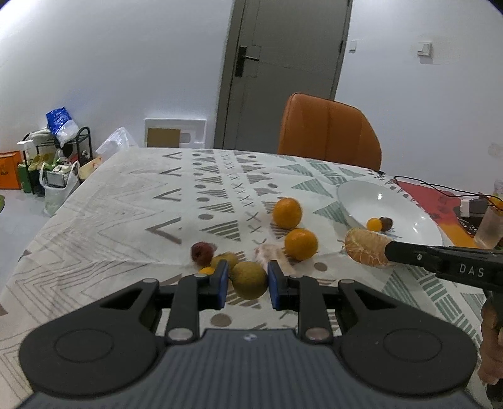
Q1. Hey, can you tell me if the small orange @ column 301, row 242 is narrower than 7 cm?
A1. Yes.

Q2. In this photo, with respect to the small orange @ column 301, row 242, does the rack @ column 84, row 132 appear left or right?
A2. Left.

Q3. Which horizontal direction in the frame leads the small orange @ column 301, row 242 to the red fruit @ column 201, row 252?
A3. Left.

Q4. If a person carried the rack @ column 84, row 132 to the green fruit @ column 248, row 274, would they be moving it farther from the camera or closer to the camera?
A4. Closer.

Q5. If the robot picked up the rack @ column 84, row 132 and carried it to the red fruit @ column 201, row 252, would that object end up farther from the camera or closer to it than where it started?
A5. Closer.

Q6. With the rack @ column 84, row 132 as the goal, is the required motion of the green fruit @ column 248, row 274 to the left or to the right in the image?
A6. Left.

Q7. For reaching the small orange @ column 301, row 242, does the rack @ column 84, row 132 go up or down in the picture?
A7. Down.

